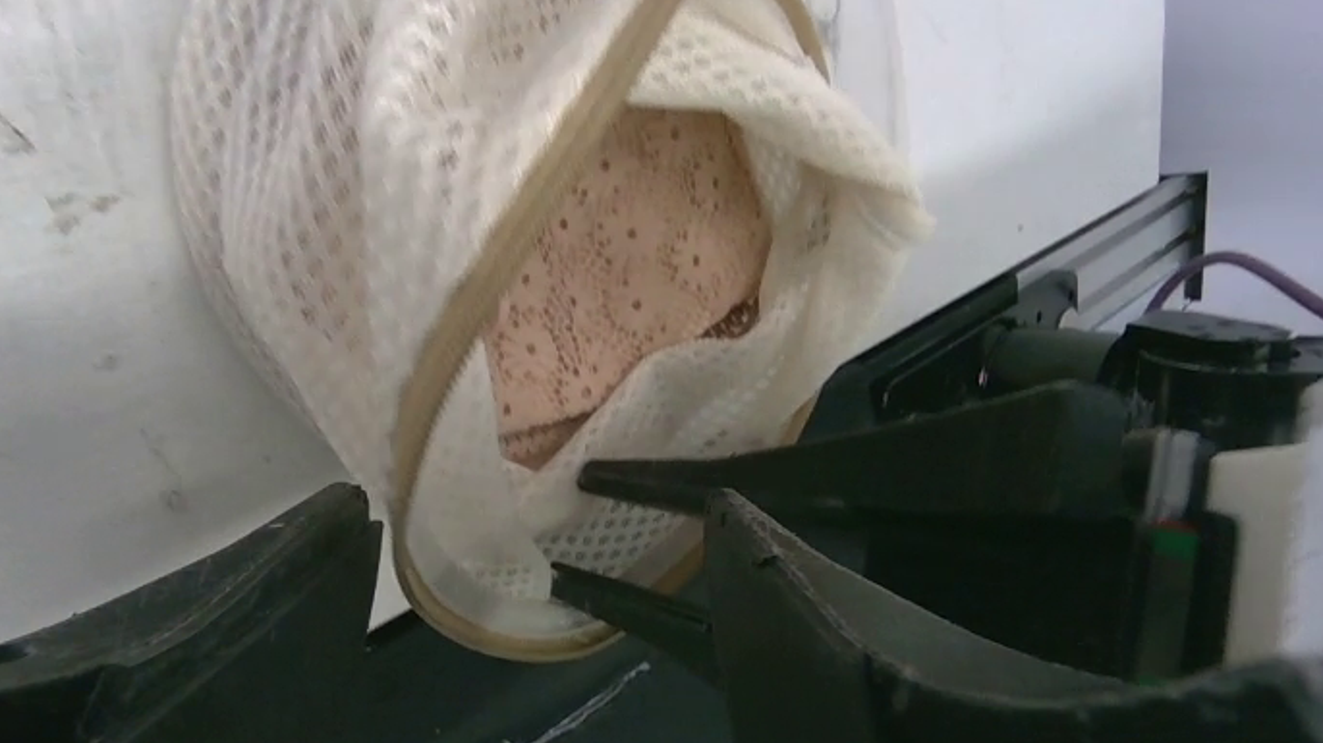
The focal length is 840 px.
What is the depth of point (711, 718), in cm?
33.6
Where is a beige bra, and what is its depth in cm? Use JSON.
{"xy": [638, 282], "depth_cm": 22.2}
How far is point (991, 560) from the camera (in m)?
0.158
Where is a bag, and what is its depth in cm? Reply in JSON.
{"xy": [422, 74], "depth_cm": 13.6}
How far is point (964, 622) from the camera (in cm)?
16.2
